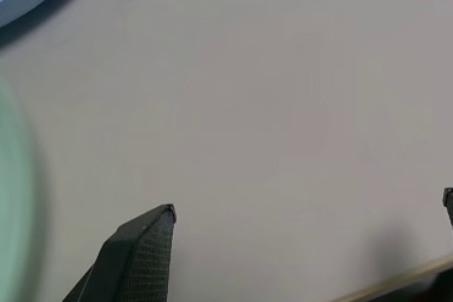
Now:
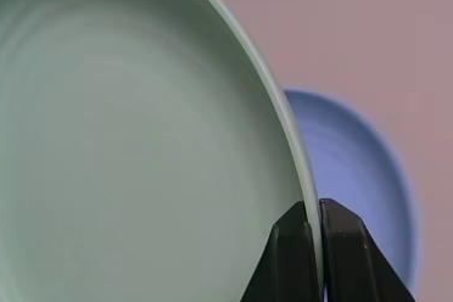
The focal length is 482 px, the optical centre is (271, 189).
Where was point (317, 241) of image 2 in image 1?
on the gripper
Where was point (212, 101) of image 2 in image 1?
out of view
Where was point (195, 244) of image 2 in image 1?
out of view
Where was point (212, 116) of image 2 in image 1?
out of view
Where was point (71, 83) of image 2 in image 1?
out of view
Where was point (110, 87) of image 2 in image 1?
out of view
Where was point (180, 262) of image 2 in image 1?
out of view
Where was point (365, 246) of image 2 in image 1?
on the gripper
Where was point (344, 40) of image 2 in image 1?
out of view
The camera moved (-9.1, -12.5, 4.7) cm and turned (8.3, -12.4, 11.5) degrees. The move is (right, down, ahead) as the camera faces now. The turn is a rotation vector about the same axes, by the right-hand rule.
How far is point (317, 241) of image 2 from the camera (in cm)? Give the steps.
Same point in image 1: it moves with the camera, so can't triangulate
Depth ≈ 10.4 cm
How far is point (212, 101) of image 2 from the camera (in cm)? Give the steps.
Same point in image 1: out of view, so can't triangulate
Depth ≈ 14.1 cm
